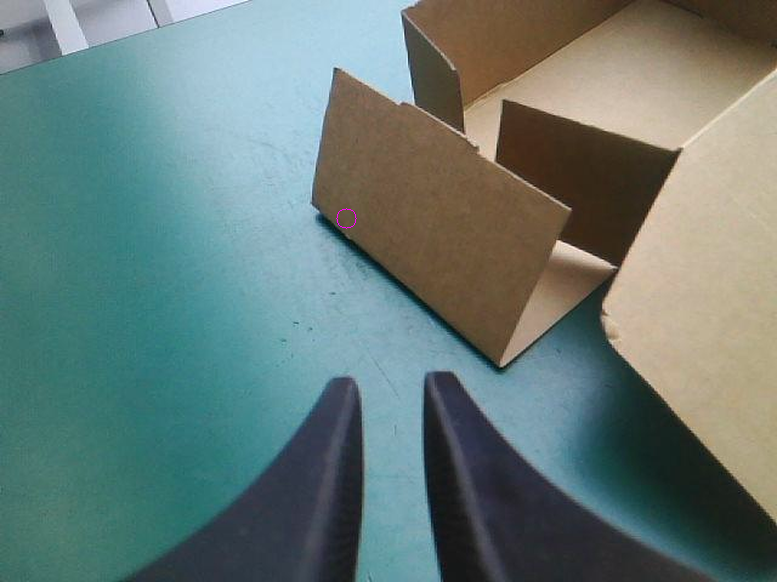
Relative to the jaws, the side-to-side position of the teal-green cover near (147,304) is 0.152 m to the left.
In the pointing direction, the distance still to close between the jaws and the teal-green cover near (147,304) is 0.254 m.
